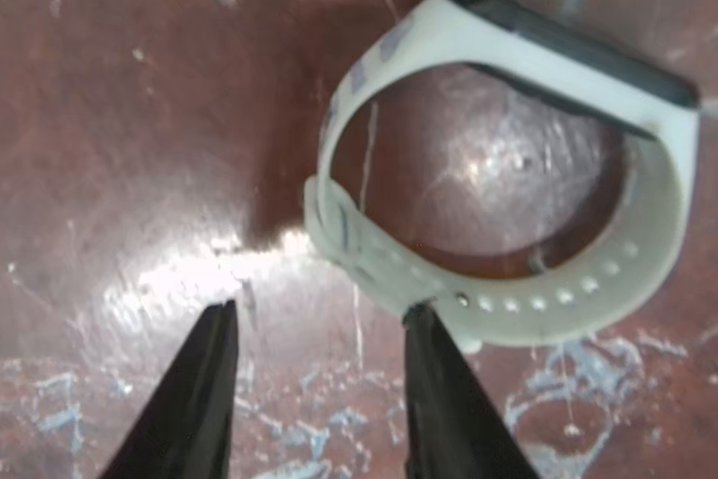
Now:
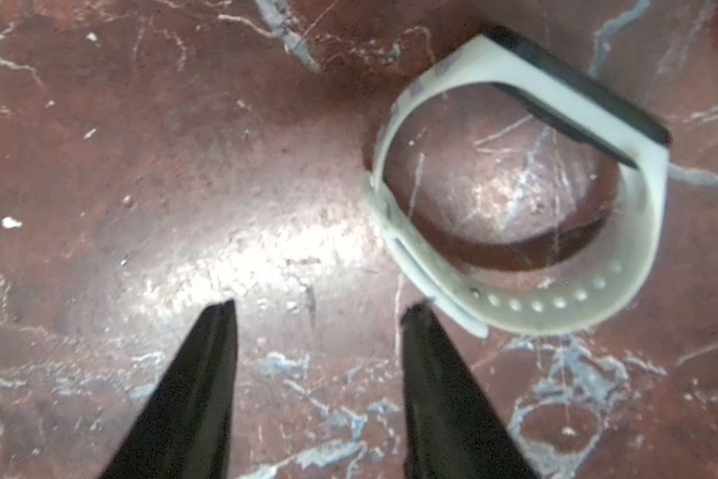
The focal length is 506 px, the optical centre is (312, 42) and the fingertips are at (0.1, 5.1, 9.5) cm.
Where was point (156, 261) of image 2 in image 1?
[52, 263]
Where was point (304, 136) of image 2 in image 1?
[223, 91]
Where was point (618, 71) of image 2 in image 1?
out of view
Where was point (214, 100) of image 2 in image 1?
[103, 53]
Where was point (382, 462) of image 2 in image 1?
out of view
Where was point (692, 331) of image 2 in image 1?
out of view
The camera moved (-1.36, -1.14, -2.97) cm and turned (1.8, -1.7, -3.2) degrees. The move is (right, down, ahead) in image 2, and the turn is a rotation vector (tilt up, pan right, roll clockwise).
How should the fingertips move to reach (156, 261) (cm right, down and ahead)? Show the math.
Match in image 1: (52, 263)
Lens distortion: small
With the camera's turn undone = (52, 263) rotated by (-1.8, 1.7, 3.2) degrees = (55, 264)
Shift in x = 55 - 156 = -101 px
Pixels from centre = 55 - 312 = -257 px
Depth = (focal length * move right - pixels from centre * move ahead) / shift = (506 * (-1.36) - (-257) * (-2.97)) / (-101) = (-688.16 - 763.29) / (-101) = -1451.45 / (-101) = 14.4 cm
Right of the camera ~ -4.4 cm
Down from the camera ~ 5.8 cm
Offset = (right, down, depth) - fingertips = (-4.4, 5.8, 14.4) - (0.1, 5.1, 9.5) = (-4.5, 0.7, 4.9) cm
If I closed now, would that point be between the fingertips? no
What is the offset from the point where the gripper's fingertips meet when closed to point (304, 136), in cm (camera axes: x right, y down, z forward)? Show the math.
Match in image 1: (223, 91)
Lens distortion: small
With the camera's turn undone = (223, 91) rotated by (-1.8, 1.7, 3.2) degrees = (235, 102)
Shift in x = 235 - 304 = -69 px
Pixels from centre = 235 - 312 = -77 px
Depth = (focal length * move right - pixels from centre * move ahead) / shift = (506 * (-1.36) - (-77) * (-2.97)) / (-69) = (-688.16 - 228.69) / (-69) = -916.85 / (-69) = 13.3 cm
Right of the camera ~ -0.2 cm
Down from the camera ~ 2.3 cm
Offset = (right, down, depth) - fingertips = (-0.2, 2.3, 13.3) - (0.1, 5.1, 9.5) = (-0.3, -2.8, 3.8) cm
If I closed now, would that point be between the fingertips? no
